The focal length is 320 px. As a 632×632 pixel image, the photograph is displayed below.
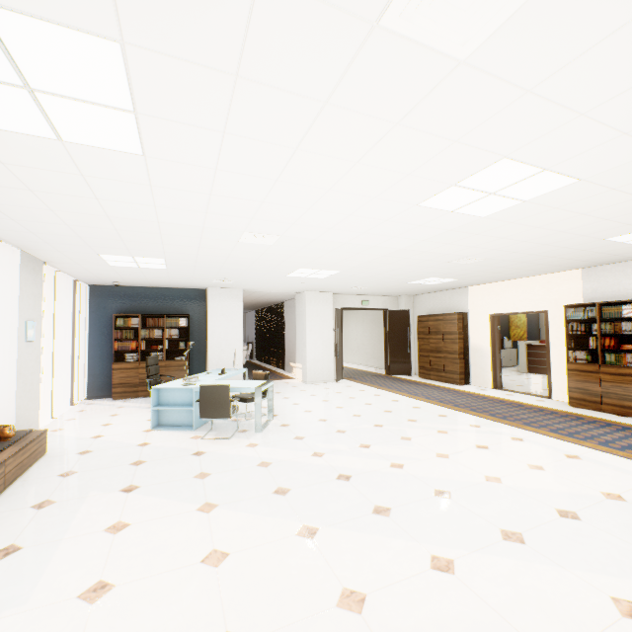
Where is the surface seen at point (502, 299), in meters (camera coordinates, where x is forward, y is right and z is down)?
(8.73, 5.14, -0.45)

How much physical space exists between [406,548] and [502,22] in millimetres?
3255

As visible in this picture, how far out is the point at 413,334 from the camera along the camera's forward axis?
39.3 feet

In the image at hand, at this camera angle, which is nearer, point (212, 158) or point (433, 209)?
point (212, 158)

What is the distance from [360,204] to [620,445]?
5.05m

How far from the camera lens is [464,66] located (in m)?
1.57

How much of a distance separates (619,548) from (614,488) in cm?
122

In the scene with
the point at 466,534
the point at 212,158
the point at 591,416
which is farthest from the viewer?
the point at 591,416

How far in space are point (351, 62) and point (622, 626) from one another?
3.40 m

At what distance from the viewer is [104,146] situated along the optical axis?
7.22ft

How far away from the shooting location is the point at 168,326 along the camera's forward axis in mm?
8703

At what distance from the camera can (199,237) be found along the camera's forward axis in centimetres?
434

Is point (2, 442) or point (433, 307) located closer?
point (2, 442)

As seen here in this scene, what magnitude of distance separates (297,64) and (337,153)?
2.68ft

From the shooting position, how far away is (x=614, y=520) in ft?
9.11

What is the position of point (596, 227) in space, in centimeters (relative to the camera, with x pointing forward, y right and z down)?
(414, 368, -116)

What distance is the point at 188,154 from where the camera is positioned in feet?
7.59

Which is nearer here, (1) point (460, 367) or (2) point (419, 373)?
(1) point (460, 367)

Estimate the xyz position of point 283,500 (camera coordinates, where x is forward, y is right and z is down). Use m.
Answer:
(3.19, -0.32, 1.86)

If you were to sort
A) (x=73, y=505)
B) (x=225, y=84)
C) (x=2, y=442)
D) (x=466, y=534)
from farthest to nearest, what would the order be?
(x=2, y=442), (x=73, y=505), (x=466, y=534), (x=225, y=84)

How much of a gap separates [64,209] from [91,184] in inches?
34.7

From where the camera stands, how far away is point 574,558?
2330 millimetres

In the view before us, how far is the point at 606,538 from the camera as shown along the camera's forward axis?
100 inches
